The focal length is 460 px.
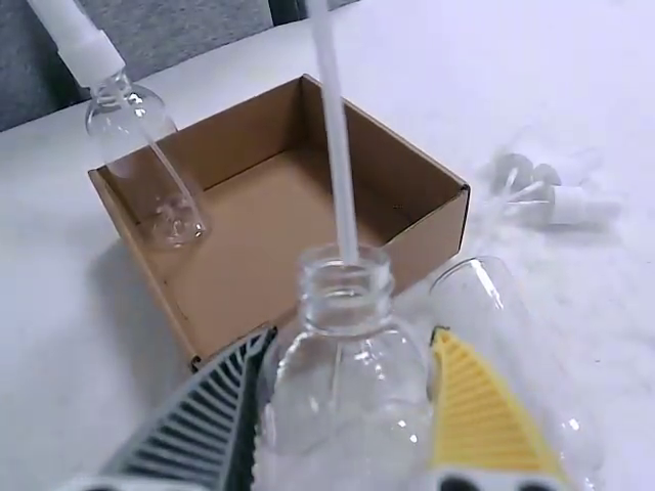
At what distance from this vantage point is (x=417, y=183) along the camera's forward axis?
26.8 centimetres

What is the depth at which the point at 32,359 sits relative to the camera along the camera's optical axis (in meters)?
0.257

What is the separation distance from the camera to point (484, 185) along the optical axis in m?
0.311

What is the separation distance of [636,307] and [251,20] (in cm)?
40.4

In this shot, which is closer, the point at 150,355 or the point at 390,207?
the point at 150,355

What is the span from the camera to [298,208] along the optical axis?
1.006 feet

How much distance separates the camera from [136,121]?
0.234 metres

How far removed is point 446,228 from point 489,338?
0.061 metres

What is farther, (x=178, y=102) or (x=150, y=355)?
(x=178, y=102)

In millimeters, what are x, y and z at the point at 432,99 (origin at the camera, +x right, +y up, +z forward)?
(86, 120, 379)

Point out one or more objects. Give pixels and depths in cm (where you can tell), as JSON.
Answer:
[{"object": "uncapped clear bottle", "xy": [511, 337]}, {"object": "upright open bottle", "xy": [348, 410]}, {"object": "open cardboard box", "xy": [266, 194], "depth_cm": 31.7}]

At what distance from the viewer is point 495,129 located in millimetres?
348

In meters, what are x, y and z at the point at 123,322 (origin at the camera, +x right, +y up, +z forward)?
(-0.118, -0.044, 0.267)

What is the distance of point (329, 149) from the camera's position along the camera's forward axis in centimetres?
32.8

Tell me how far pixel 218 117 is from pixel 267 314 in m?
0.133

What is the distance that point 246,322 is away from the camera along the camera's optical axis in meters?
0.254

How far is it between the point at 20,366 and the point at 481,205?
0.288m

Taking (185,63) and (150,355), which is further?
(185,63)
